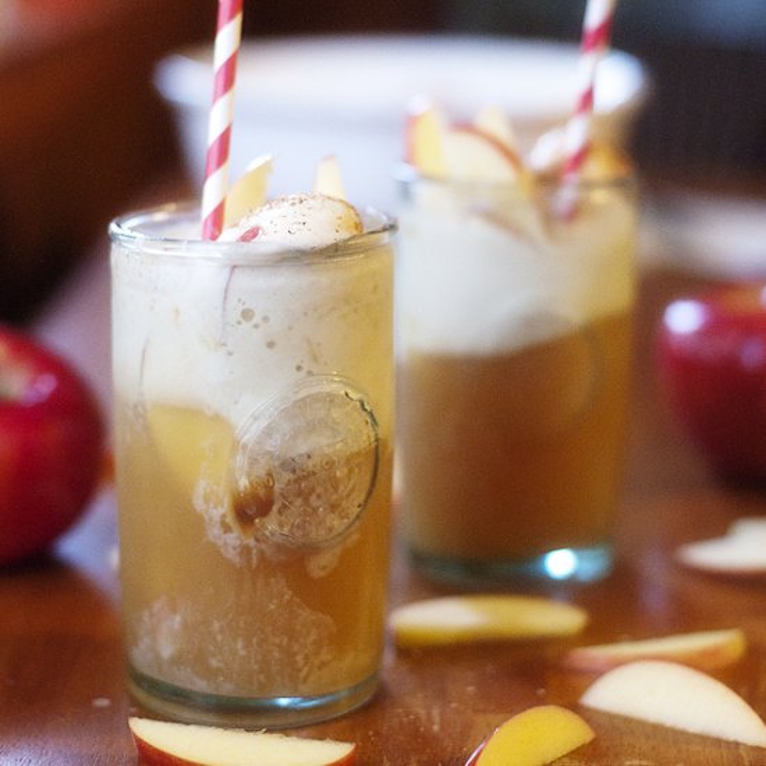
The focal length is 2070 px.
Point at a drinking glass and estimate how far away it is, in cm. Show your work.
Position in the image: (252, 470)
Opposite edges: (244, 244), (261, 724)
Span in the image = sqrt((261 - 244)^2 + (724 - 244)^2) = 480 px
Actual span ≈ 13.3 cm
Distance from the camera = focal length * actual span / span in the image = 2070 * 13.3 / 480 = 57.4 cm
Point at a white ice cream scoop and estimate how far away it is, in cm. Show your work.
Position in the image: (298, 222)
Opposite edges: (222, 234), (360, 217)
Span in the image = sqrt((360 - 222)^2 + (234 - 217)^2) = 139 px
Actual span ≈ 3.8 cm
Distance from the camera = focal length * actual span / span in the image = 2070 * 3.8 / 139 = 56.6 cm
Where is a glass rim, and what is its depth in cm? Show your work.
Position in the image: (234, 252)
Opposite edges: (109, 233), (385, 244)
Span in the image = sqrt((385 - 109)^2 + (244 - 233)^2) = 276 px
Actual span ≈ 7.6 cm
Distance from the camera = focal length * actual span / span in the image = 2070 * 7.6 / 276 = 57.0 cm
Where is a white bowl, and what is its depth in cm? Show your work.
Position in the image: (376, 98)
Opposite edges: (176, 114), (644, 81)
Span in the image = sqrt((644 - 176)^2 + (114 - 81)^2) = 469 px
Actual span ≈ 25.4 cm
Distance from the camera = focal length * actual span / span in the image = 2070 * 25.4 / 469 = 112.1 cm
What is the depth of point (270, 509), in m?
0.57
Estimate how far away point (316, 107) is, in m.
1.04
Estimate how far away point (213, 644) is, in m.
0.58
